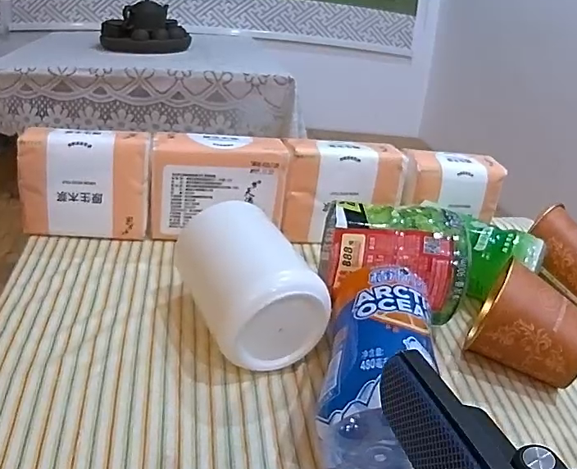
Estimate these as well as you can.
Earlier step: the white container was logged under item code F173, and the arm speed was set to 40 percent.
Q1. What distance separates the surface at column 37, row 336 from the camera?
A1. around 28.7 cm

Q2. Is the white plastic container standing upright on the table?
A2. No, the white container is lying on its side.

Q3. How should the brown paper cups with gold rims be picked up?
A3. Grip them gently around the sides, because paper cups can be crushed easily.

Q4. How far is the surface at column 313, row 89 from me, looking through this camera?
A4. around 177.8 cm

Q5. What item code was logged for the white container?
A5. F173

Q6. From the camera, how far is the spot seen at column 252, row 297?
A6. around 26.8 cm

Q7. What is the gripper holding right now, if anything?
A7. It doesn't appear to be holding anything, though the view doesn't show whether its black finger touches the bottle behind it.

